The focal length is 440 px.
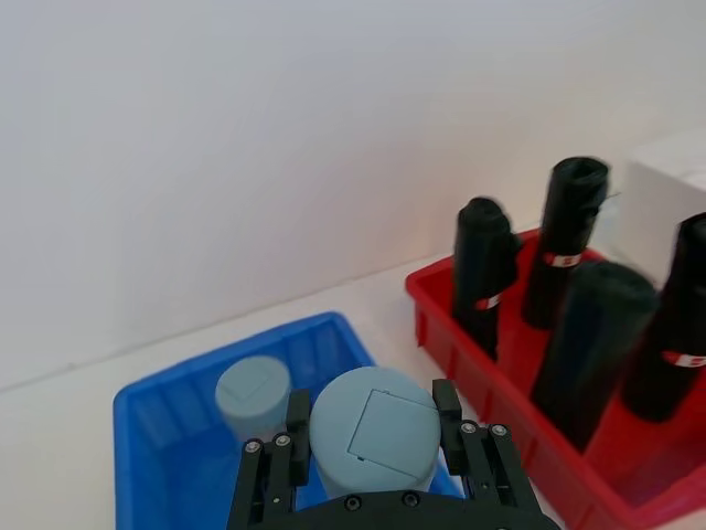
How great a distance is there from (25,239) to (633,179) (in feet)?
1.842

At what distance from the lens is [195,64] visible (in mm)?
317

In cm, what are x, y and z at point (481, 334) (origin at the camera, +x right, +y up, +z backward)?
(10.0, -5.9, -34.4)

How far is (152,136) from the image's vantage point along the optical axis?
33.0 centimetres

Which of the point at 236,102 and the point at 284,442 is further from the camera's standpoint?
the point at 236,102

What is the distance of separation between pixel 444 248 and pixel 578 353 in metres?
0.298

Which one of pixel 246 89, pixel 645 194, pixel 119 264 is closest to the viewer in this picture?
pixel 246 89

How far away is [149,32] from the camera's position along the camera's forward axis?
0.969 ft

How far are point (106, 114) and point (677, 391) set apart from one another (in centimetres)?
45.5

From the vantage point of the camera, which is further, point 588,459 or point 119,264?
point 119,264

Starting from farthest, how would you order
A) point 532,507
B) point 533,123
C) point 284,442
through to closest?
1. point 533,123
2. point 284,442
3. point 532,507

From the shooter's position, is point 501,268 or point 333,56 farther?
point 333,56

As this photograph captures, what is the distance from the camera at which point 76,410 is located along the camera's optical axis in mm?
374

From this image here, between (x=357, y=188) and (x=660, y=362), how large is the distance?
0.942 feet

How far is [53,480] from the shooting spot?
12.85 inches

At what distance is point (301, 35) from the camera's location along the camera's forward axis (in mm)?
337

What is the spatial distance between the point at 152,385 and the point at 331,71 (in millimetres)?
280

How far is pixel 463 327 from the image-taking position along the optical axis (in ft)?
1.132

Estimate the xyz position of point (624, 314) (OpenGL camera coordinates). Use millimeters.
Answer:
(136, -28, -218)

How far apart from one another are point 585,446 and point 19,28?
449 mm

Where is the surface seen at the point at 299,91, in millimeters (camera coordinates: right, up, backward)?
(-46, 139, -359)

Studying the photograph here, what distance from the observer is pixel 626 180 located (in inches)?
18.18

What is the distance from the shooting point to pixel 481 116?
449mm
